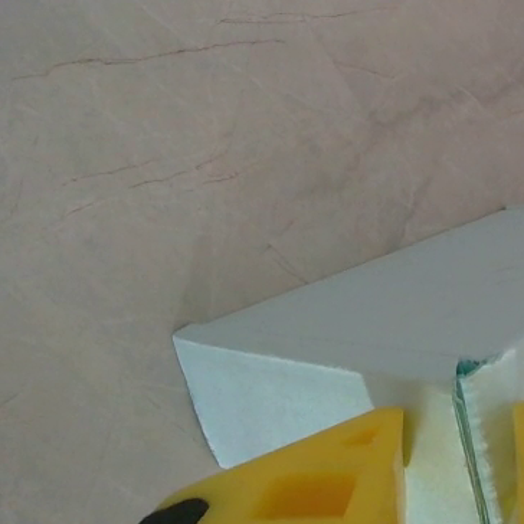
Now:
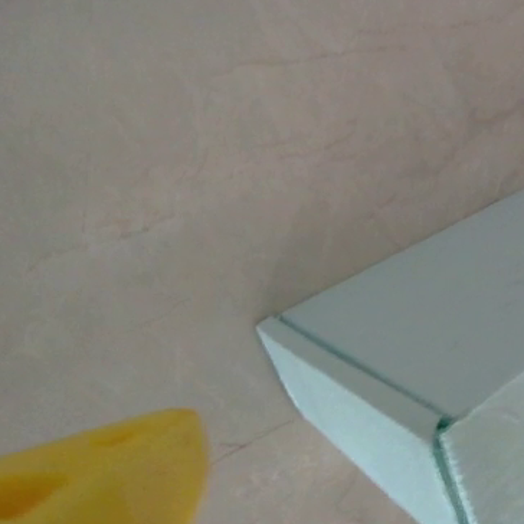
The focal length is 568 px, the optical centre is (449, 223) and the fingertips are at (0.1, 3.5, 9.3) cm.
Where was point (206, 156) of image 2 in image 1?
[21, 190]
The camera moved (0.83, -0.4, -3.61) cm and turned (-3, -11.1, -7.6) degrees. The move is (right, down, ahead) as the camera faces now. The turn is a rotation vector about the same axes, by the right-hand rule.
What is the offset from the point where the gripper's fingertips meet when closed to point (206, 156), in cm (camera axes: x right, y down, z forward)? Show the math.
Same point in image 1: (21, 190)
Lens distortion: small
Without the rotation = (21, 190) rotated by (3, 11.1, 7.6) degrees = (180, 122)
Shift in y = 122 - 156 = -34 px
Pixels from centre = 122 - 223 = -101 px
Depth = (focal length * move down - pixels from centre * move ahead) / shift = (568 * (-0.4) - (-101) * (-3.61)) / (-34) = (-227.2 - 364.61) / (-34) = -591.81 / (-34) = 17.4 cm
Right of the camera = (x - centre x) * depth / focal length = (206 - 449) * 17.4 / 568 = -7.4 cm
Down from the camera = (y - centre y) * depth / focal length = (156 - 223) * 17.4 / 568 = -2.1 cm
Offset = (right, down, depth) - fingertips = (-7.4, -2.1, 17.4) - (0.1, 3.5, 9.3) = (-7.5, -5.6, 8.1) cm
Would the fingertips close on that exact spot? no
